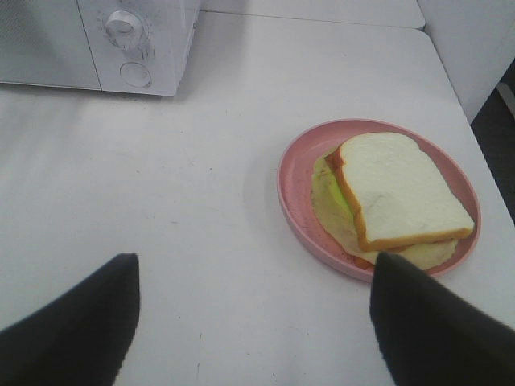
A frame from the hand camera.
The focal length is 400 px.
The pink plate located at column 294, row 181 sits 32.5 cm from the gripper's fingertips.
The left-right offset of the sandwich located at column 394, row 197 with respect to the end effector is 13.7 cm right.
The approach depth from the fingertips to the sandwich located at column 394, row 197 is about 25.1 cm.
